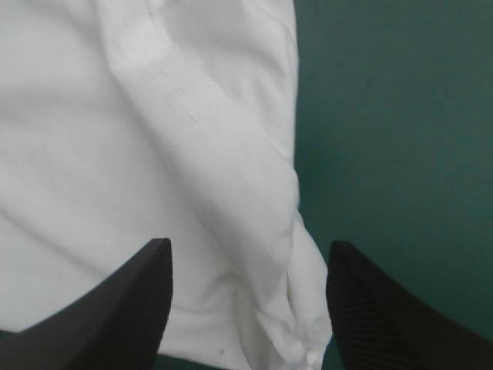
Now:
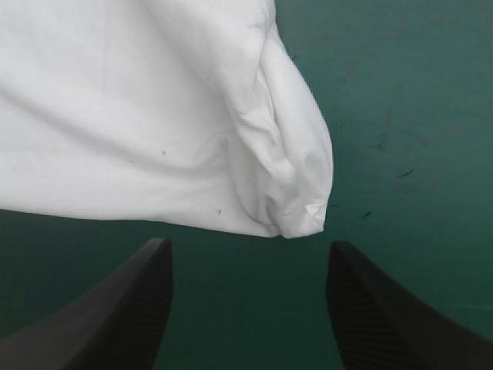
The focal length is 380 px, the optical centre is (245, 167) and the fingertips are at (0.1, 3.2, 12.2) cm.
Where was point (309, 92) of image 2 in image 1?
[319, 254]
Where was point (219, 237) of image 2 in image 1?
out of view
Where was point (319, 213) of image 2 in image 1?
[318, 359]
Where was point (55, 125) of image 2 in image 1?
[63, 253]
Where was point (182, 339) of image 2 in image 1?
out of view
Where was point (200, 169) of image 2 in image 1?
[207, 310]
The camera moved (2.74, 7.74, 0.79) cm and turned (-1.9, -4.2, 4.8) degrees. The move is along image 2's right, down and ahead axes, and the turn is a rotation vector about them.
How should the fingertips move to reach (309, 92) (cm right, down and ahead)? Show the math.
Same point in image 1: (319, 254)
Lens distortion: small
Without the rotation = (319, 254) rotated by (1.9, 4.2, -4.8) degrees = (354, 235)
Shift in y = 235 - 92 = 143 px
Pixels from centre = 235 - 167 = 68 px
Depth = (focal length × move down - pixels from centre × move ahead) / shift = (380 × 7.74 - 68 × 0.79) / 143 = (2941.2 - 53.72) / 143 = 2887.48 / 143 = 20.2 cm
Right of the camera = (x - centre x) × depth / focal length = (309 - 245) × 20.2 / 380 = 3.4 cm
Down from the camera = (y - centre y) × depth / focal length = (92 - 167) × 20.2 / 380 = -4.0 cm
From the fingertips = (right, down, depth) - fingertips = (3.4, -4.0, 20.2) - (0.1, 3.2, 12.2) = (3.3, -7.2, 8.0) cm
Would closing now pinch that exact spot? no
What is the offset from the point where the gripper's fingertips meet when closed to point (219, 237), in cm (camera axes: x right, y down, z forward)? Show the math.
Same point in image 1: out of view, so can't triangulate
Depth ≈ 23.5 cm
Right of the camera = (x - centre x) × depth / focal length = (219 - 245) × 23.5 / 380 = -1.6 cm
Down from the camera = (y - centre y) × depth / focal length = (237 - 167) × 23.5 / 380 = 4.3 cm
From the fingertips = (right, down, depth) - fingertips = (-1.6, 4.3, 23.5) - (0.1, 3.2, 12.2) = (-1.7, 1.1, 11.3) cm
Would closing now pinch that exact spot? no
